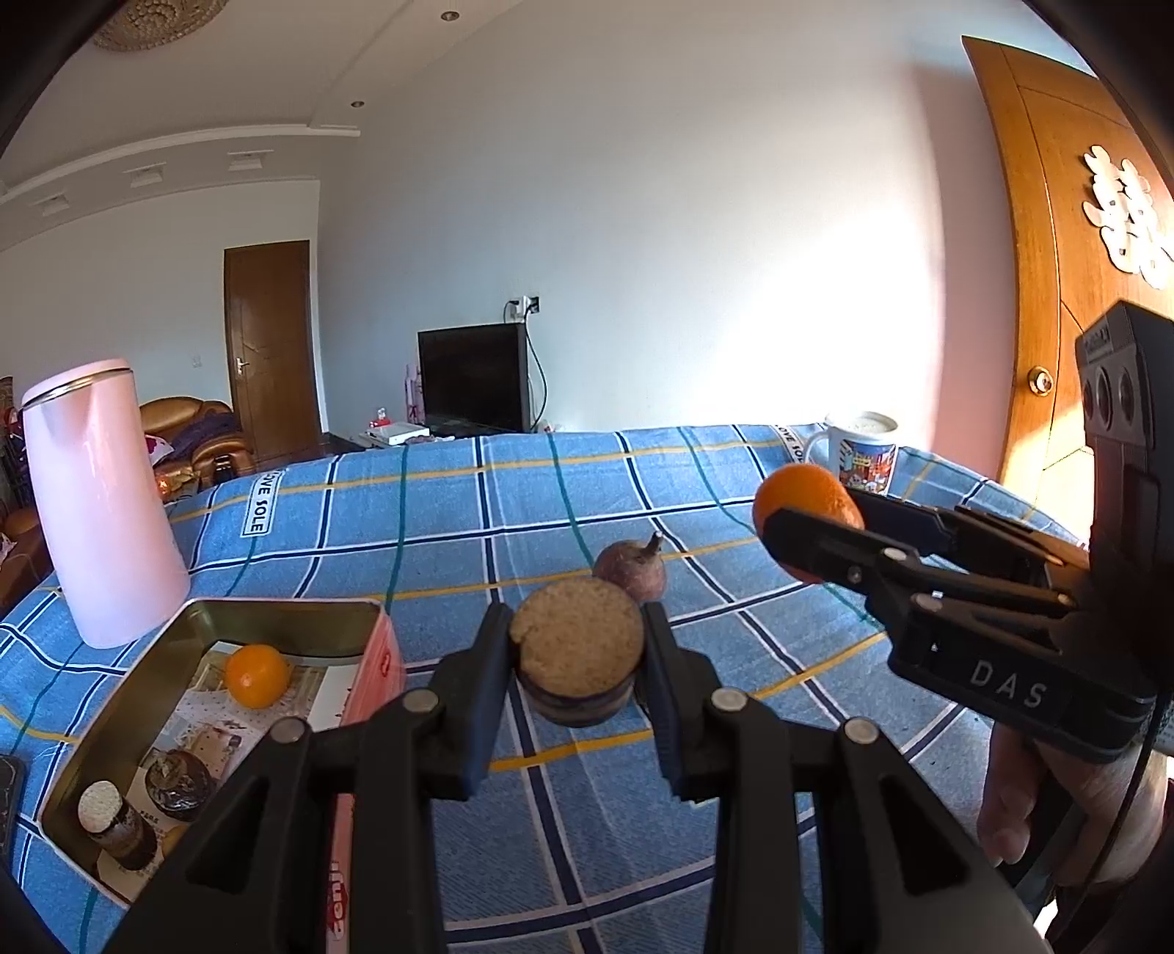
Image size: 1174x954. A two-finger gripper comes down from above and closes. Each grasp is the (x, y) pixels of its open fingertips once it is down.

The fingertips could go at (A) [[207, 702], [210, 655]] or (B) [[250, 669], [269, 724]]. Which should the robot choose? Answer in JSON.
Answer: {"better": "B", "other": "misses"}

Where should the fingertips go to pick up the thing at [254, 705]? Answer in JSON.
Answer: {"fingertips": [[211, 699], [322, 674]]}

